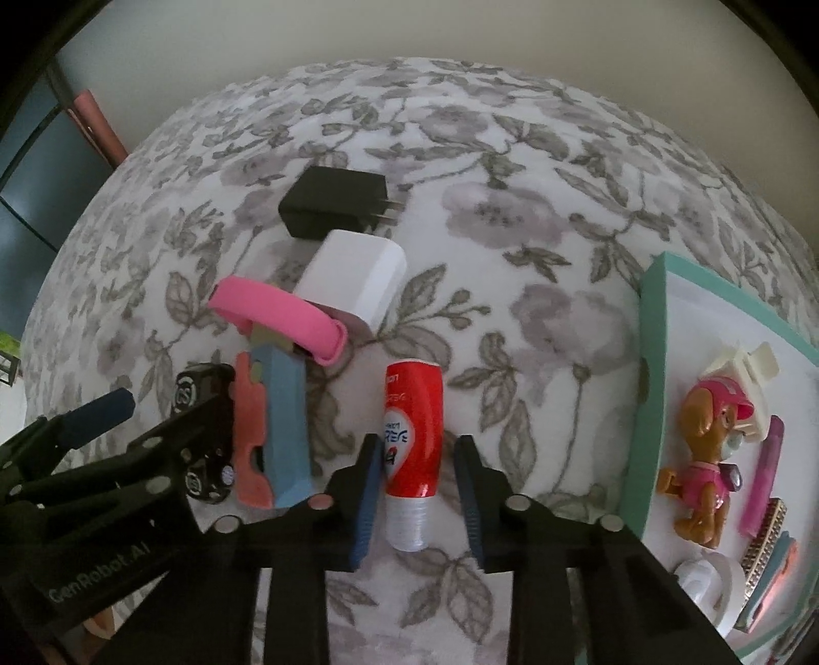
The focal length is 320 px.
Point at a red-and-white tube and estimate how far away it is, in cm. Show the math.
Location: (413, 414)
Edge pixels: (385, 455), (440, 455)
Apparent size = 440 - 385 = 55 px
Actual size ≈ 2.1 cm
Depth = focal length × actual size / apparent size = 320 × 2.1 / 55 = 12.2 cm
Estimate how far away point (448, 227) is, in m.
0.17
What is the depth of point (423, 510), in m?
0.11
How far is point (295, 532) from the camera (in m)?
0.07
